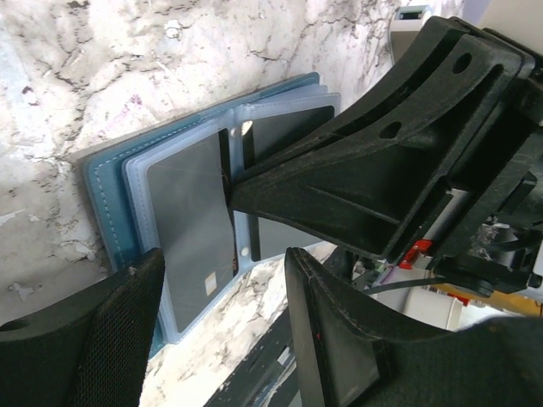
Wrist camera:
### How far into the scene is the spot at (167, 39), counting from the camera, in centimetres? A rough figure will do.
14 cm

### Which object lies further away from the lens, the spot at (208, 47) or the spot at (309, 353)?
the spot at (208, 47)

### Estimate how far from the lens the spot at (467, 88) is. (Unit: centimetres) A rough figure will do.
13 cm

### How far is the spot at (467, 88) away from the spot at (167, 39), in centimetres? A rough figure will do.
11 cm

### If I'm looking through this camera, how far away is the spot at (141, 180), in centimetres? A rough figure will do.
13 cm

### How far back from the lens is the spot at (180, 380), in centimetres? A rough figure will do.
21 cm

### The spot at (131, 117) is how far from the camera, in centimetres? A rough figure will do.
14 cm

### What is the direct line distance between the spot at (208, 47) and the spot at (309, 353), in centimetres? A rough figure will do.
13 cm

